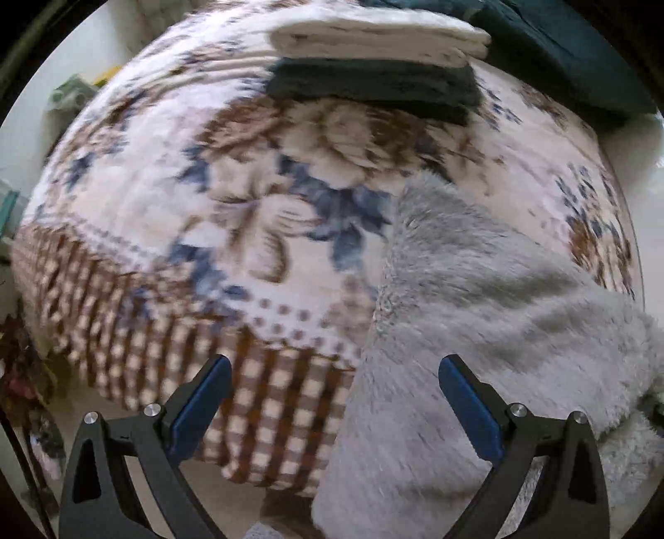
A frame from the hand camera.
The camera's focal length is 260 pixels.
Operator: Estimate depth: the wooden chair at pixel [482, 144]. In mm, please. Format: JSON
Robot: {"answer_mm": null}
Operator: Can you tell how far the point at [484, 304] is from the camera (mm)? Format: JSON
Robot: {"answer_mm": 233}
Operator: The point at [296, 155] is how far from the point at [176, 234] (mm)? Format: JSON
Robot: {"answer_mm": 176}
